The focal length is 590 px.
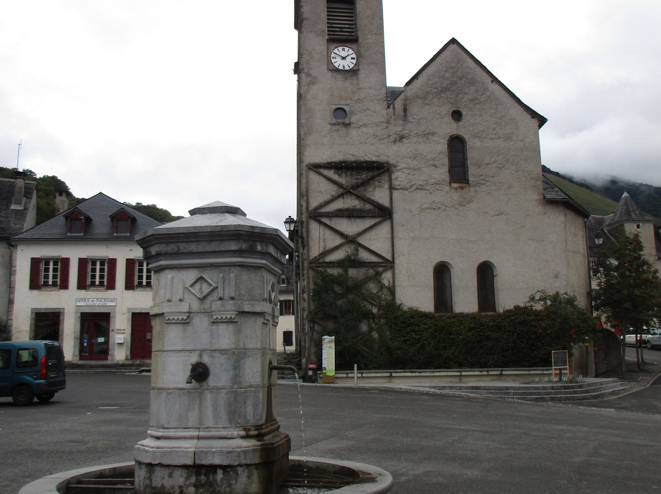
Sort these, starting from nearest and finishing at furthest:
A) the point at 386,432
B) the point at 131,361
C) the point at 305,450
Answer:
1. the point at 305,450
2. the point at 386,432
3. the point at 131,361

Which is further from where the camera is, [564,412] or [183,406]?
[564,412]

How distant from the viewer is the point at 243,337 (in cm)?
525

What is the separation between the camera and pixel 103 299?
104 ft

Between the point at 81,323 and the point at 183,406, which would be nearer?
the point at 183,406

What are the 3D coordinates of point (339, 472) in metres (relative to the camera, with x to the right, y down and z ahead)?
(0.08, 2.16, 5.65)

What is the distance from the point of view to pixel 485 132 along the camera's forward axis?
1005 inches

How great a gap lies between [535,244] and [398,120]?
7783mm

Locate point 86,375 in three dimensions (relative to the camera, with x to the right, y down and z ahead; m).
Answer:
(-10.70, 5.65, 25.91)

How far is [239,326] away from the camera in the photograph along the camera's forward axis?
5.25 metres

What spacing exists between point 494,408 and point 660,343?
3369cm

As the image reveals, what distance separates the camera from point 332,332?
22391 millimetres

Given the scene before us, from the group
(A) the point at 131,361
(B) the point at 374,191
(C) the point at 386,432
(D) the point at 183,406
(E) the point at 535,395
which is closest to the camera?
(D) the point at 183,406

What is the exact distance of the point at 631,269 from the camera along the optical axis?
82.8 ft

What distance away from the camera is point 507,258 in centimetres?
2445

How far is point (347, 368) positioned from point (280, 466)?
57.0 ft

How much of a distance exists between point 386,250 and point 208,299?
62.0ft

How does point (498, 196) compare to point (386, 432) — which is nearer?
point (386, 432)

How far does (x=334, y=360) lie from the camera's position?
2103 centimetres

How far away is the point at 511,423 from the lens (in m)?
11.5

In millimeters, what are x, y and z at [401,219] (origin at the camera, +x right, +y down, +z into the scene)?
(2898, -1142, 24203)

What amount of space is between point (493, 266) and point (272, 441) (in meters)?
20.6

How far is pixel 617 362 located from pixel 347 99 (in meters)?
16.9
